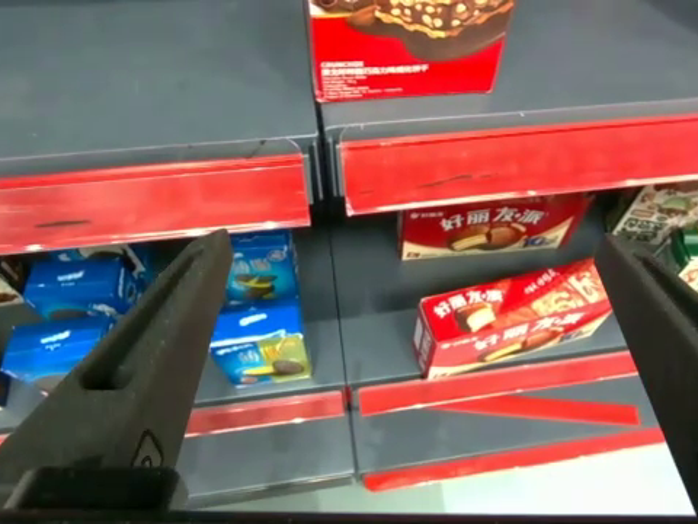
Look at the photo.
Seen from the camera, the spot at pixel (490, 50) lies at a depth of 243 millimeters.
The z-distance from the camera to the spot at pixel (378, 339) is 596 millimeters.
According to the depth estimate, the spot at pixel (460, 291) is 516 millimeters from the camera.
